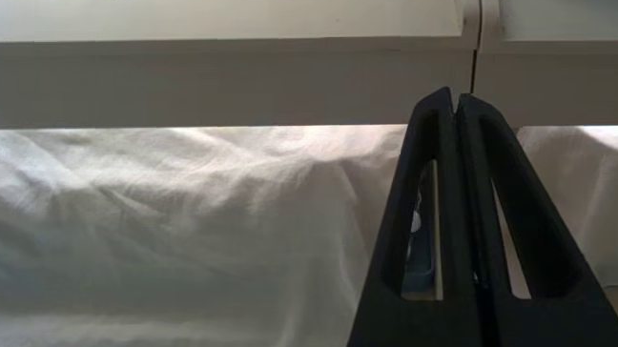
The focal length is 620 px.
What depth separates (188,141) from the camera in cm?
88.9

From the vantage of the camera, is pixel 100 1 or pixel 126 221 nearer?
pixel 100 1

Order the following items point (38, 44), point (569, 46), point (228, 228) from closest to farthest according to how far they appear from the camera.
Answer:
1. point (569, 46)
2. point (38, 44)
3. point (228, 228)

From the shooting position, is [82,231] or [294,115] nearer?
[294,115]

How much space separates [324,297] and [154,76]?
0.420m

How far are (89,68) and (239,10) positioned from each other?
136mm

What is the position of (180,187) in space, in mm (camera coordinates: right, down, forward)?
(-166, 17, 861)

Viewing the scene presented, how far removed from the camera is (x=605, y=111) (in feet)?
1.760

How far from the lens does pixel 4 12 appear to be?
58.8cm

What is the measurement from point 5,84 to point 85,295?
1.436 feet

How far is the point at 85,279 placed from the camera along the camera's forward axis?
3.056 ft

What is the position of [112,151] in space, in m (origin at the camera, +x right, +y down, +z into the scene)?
(-0.267, -0.033, 0.906)

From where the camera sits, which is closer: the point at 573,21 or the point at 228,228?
the point at 573,21

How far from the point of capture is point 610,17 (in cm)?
50.3

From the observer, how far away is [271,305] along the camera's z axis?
882mm

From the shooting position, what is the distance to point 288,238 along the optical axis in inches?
33.21

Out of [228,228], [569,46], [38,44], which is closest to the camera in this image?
[569,46]

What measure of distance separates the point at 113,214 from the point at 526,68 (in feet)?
1.953

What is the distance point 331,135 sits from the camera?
826mm

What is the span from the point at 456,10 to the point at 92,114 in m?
0.342

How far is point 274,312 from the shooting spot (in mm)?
882

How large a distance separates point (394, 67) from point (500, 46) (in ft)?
0.301

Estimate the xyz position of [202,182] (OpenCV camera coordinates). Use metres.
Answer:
(-0.137, 0.011, 0.857)
